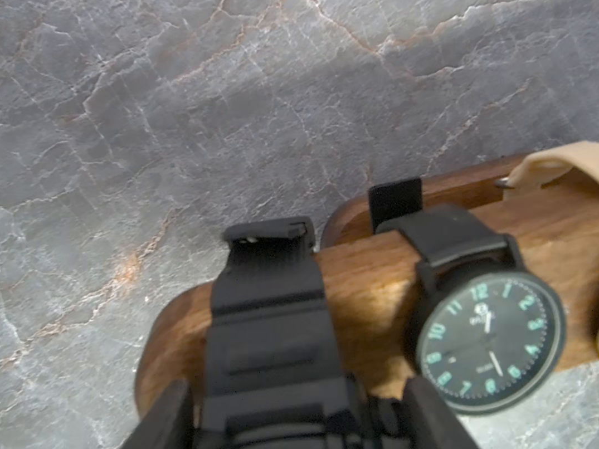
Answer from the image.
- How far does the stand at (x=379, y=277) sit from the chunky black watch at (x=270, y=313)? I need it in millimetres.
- That's roughly 29 mm.
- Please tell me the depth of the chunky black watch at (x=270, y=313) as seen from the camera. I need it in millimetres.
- 91 mm, roughly.
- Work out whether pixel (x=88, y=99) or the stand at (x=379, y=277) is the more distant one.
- Pixel (x=88, y=99) is further.
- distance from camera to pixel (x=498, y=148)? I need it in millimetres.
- I'd estimate 184 mm.
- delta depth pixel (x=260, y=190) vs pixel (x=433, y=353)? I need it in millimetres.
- Approximately 84 mm.
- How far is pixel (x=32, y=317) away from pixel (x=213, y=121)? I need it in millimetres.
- roughly 125 mm
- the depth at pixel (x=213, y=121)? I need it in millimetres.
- Approximately 172 mm.
